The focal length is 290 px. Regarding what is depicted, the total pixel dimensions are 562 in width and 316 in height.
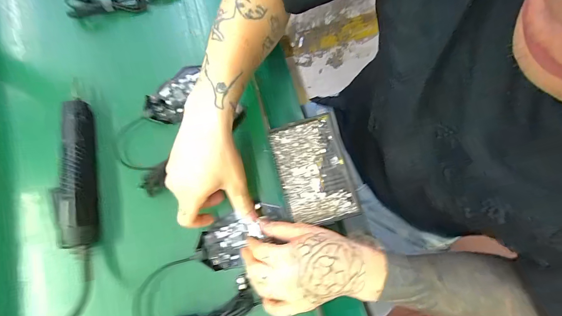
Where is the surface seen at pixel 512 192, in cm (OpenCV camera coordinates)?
(18.8, 2.8, 23.6)

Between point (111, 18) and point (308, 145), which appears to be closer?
point (308, 145)

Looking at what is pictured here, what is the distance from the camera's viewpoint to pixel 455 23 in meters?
0.201

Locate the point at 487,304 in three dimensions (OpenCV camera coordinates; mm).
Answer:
(217, 154, 305)

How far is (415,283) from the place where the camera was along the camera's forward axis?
0.302 meters

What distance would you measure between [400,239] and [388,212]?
0.188ft

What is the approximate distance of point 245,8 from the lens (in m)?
0.323

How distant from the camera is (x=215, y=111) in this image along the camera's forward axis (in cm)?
29.6

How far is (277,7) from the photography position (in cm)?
33.4

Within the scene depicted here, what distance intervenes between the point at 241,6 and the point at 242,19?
0.014 metres

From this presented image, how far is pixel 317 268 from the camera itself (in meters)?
0.294

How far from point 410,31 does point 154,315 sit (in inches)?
16.04

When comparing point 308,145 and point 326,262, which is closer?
point 326,262

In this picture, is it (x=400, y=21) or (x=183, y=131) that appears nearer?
(x=400, y=21)

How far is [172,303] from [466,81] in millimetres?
392

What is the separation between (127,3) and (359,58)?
1.031m

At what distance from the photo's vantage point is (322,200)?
0.374 metres

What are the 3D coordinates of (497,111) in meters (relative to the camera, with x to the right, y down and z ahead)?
(0.160, -0.034, 0.215)

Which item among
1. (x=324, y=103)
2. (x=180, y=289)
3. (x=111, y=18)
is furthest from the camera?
(x=324, y=103)

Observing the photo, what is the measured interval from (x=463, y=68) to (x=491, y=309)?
25.5 centimetres

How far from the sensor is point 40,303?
381 mm

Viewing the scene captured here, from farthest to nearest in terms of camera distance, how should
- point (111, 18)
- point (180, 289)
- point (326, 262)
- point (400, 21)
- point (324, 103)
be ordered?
point (324, 103)
point (111, 18)
point (180, 289)
point (326, 262)
point (400, 21)

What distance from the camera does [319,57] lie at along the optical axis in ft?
4.278
